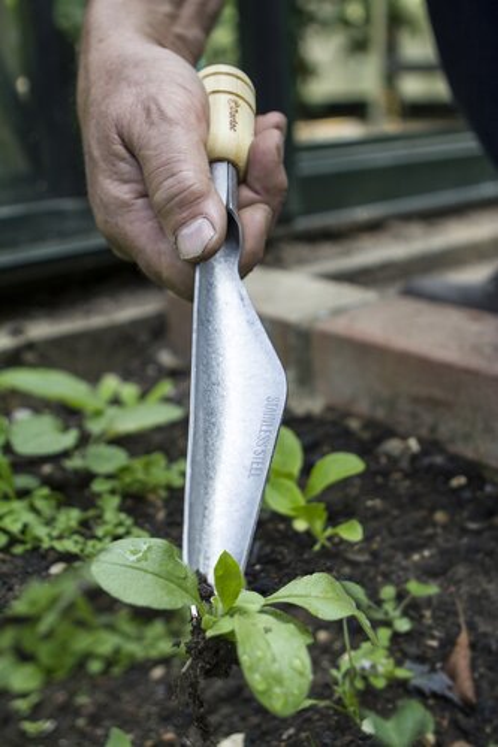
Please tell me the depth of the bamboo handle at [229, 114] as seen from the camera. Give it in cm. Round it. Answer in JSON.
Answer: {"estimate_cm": 78}
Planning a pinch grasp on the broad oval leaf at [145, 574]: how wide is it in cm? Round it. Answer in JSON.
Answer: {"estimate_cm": 3}
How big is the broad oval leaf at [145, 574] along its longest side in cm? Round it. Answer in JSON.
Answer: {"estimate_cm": 4}
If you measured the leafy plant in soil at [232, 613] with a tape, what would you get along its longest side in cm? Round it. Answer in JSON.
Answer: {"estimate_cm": 12}
